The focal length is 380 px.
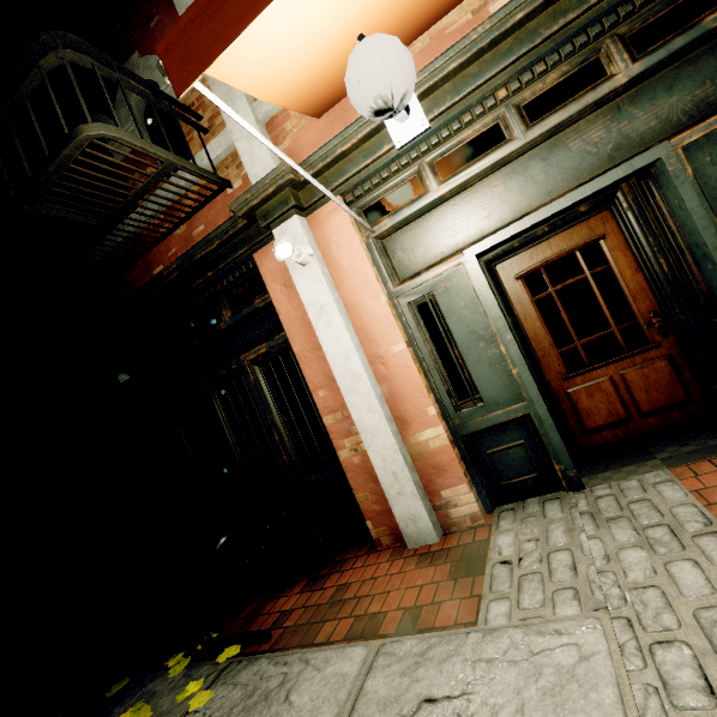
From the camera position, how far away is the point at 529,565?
7.70 feet

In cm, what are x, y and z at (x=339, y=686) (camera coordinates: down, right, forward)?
(174, -10, 204)

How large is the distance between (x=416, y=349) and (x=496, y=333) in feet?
2.25

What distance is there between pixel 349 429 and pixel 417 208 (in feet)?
6.79

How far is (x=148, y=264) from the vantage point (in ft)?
14.5

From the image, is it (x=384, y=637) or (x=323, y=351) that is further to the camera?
(x=323, y=351)

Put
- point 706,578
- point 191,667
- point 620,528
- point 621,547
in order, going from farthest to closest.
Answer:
point 191,667 > point 620,528 > point 621,547 > point 706,578

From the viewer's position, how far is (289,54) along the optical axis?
82.4 inches

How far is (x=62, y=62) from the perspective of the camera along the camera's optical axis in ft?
9.14

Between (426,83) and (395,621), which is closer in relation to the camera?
(395,621)

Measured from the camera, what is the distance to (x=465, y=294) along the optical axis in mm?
3238

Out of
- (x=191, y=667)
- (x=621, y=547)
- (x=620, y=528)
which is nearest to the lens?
(x=621, y=547)

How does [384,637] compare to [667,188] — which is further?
[667,188]

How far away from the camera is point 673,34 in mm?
2556

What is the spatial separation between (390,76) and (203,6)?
29.3 inches

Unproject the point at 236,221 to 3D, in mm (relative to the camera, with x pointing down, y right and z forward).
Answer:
(-1306, -1155, 3656)

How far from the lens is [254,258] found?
3838mm

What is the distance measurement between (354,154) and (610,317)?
290 centimetres

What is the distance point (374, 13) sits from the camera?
2202mm

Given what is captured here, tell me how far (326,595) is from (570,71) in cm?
443

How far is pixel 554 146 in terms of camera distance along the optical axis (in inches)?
115

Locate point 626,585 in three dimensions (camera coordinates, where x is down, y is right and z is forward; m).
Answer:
(1.11, 1.32, 1.87)

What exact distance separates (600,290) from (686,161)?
1.43 m
